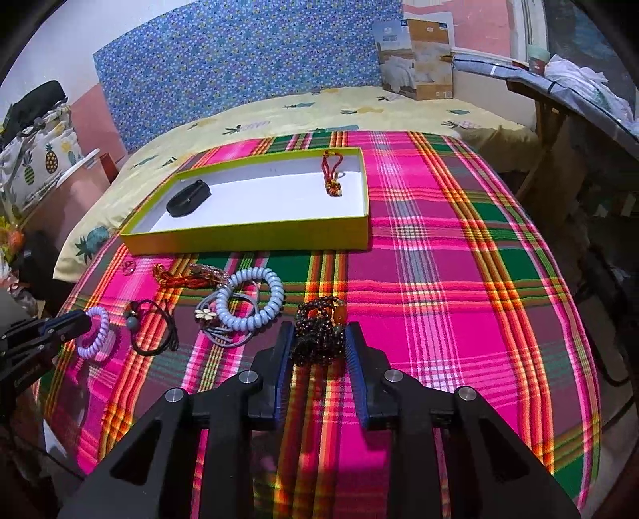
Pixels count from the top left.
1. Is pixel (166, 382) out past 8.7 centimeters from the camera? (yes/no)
Yes
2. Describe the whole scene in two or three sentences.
A round table covered in a colorful plaid cloth holds several hair ties and small accessories, along with a shallow yellow-green box with a white interior. Black gripper arms extend in from the bottom and left of the view. Behind the table are a pale patterned cover, a blue floral panel and a cardboard box.
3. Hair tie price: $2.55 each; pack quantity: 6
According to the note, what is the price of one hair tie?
$2.55
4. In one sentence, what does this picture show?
A robot's two black gripper arms reach toward a round table with a bright plaid cloth, where hair ties and other small accessories lie near a shallow box.
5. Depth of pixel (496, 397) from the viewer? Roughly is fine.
About 10 centimeters from the camera.
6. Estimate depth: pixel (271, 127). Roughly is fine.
Roughly 78 centimeters.
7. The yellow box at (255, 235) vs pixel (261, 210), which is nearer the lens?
The closer one is the yellow box at (255, 235).
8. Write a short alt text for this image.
Grippers facing accessories on plaid-covered table
